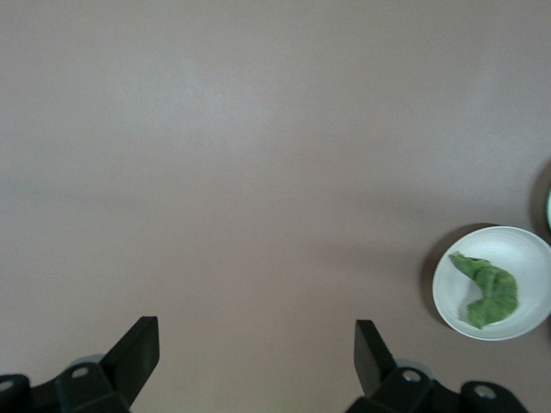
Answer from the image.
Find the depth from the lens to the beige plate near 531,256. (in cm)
53.9 centimeters
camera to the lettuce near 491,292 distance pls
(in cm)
54.3 centimeters
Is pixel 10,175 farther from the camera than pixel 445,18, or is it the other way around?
Pixel 10,175
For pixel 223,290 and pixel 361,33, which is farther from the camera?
Pixel 223,290
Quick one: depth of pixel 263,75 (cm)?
53.7 centimeters
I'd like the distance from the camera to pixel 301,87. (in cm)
53.5 centimeters
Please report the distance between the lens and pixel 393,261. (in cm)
57.3 centimeters
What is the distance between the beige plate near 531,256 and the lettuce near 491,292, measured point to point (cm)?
8.7 centimeters
